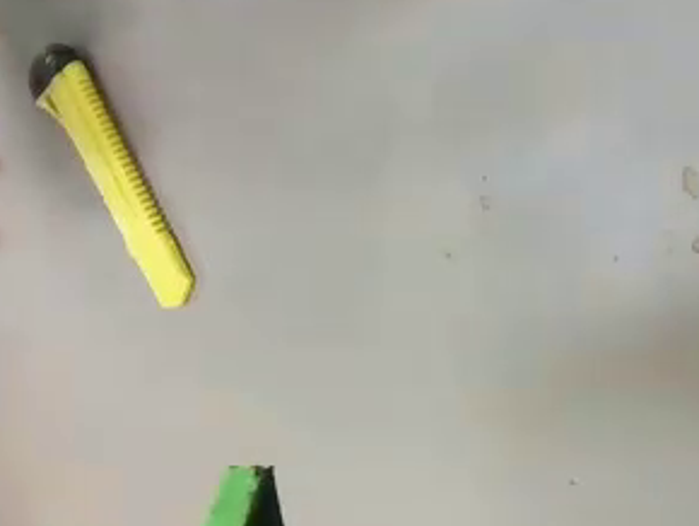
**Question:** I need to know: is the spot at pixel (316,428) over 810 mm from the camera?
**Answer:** no

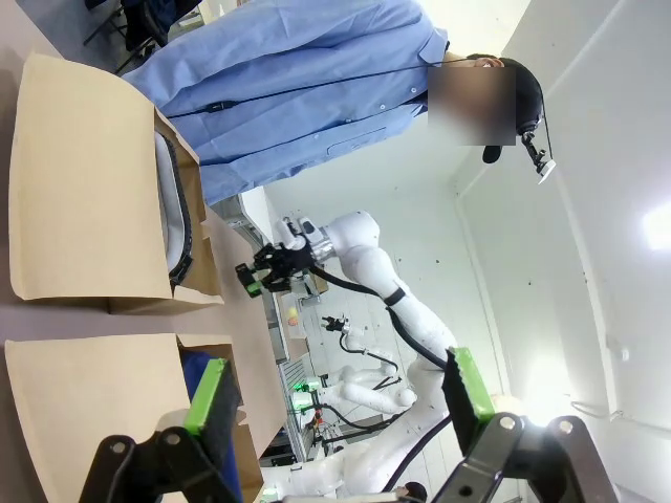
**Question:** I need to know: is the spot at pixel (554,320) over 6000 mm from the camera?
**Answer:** no

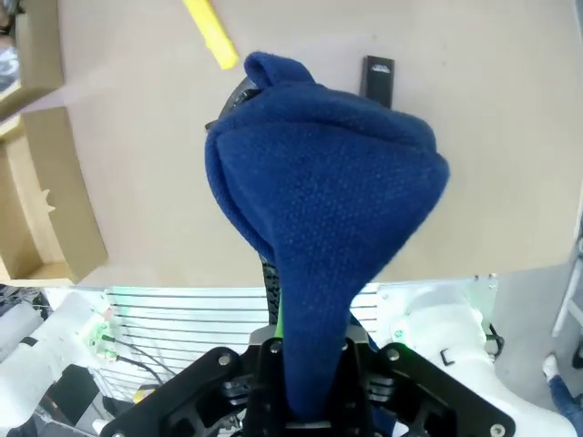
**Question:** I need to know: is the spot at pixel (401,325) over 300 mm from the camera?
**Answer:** yes

